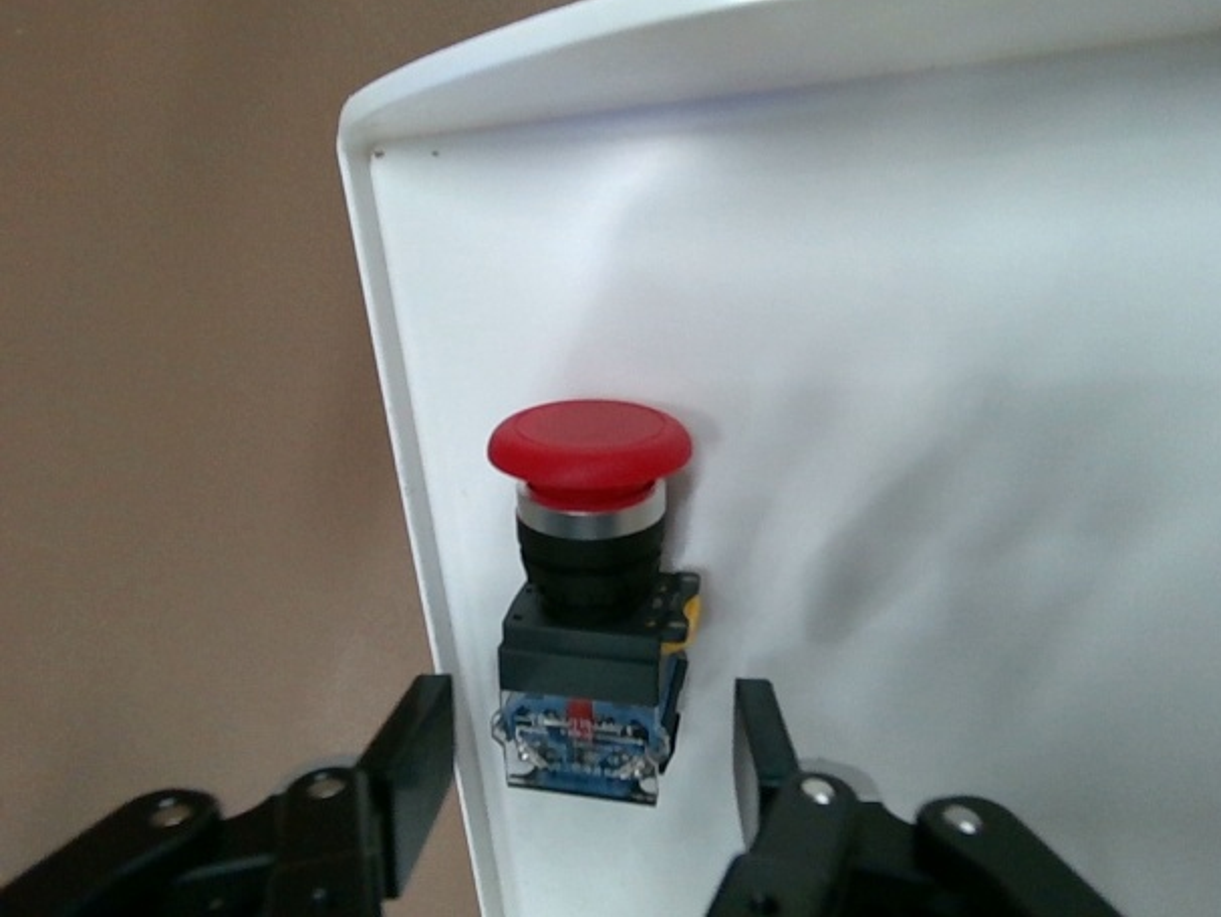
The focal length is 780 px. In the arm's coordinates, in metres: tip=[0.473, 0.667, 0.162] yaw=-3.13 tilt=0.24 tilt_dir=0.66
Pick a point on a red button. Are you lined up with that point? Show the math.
Red button: pixel (589, 565)
Spot straight below the gripper: (619, 669)
Gap right in the image ~ -0.008 m
Gap up in the image ~ 0.025 m
Image right, in the arm's axes = (cos(yaw), sin(yaw)) = (cos(-3.13), sin(-3.13)) = (-1.000, -0.012)
Image up, in the arm's axes = (-sin(yaw), cos(yaw)) = (0.012, -1.000)
Move = gap right * image right + gap up * image up = -0.008 * (-1.000, -0.012) + 0.025 * (0.012, -1.000) = (0.008, -0.025) m
Goal = tip + move = (0.473, 0.667) + (0.008, -0.025) = (0.481, 0.642) m
Distance to move = sqrt(0.008**2 + (-0.025)**2) = 0.026 m
Lined up (within 0.02 m)? 0.026 >= 0.02, so no
